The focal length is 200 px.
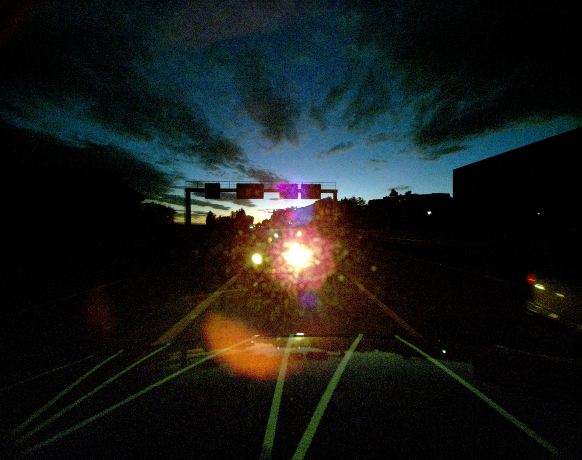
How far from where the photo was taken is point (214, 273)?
7869mm

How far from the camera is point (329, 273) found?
7.22 meters

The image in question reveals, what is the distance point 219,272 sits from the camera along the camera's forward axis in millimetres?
7910

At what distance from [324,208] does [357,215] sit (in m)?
17.5

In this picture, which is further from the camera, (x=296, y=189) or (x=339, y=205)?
(x=339, y=205)

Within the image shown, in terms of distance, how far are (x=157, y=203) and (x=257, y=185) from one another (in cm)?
1315

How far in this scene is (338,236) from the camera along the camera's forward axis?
25.7 m

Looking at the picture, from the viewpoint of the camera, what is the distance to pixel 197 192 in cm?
2974

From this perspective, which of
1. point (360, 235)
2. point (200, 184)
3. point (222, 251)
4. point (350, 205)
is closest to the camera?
point (222, 251)

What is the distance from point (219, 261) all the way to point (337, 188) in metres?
22.8

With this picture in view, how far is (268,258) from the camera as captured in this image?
5.54m

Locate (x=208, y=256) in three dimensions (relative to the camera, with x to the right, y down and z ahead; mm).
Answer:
(-5239, 1511, 12770)

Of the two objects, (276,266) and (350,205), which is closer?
(276,266)

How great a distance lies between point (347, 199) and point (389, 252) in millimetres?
53648

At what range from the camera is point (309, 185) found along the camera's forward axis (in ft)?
97.5

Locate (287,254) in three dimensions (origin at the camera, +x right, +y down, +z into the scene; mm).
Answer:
(-130, 617, 5810)

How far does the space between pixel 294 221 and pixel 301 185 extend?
458 inches

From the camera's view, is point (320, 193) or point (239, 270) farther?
point (320, 193)

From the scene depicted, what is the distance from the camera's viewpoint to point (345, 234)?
2166 cm

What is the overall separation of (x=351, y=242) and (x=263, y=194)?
16.5 metres

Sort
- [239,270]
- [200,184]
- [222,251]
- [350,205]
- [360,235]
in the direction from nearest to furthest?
[239,270], [222,251], [360,235], [200,184], [350,205]

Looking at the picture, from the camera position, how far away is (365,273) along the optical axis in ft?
23.2

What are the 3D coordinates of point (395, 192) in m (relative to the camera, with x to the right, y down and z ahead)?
(30.92, -11.85, 61.12)
